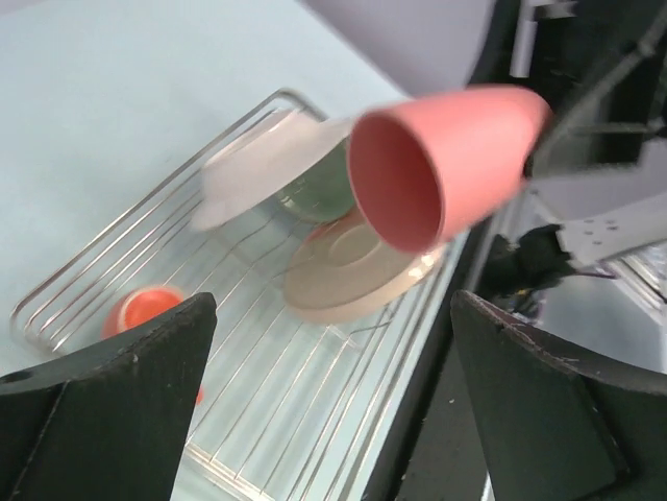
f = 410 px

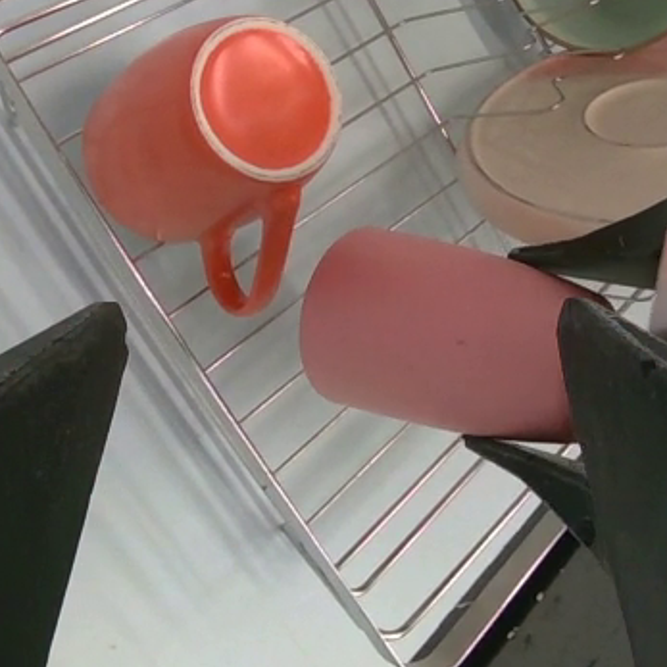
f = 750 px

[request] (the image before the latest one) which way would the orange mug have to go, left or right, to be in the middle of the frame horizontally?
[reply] left
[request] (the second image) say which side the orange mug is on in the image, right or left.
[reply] left
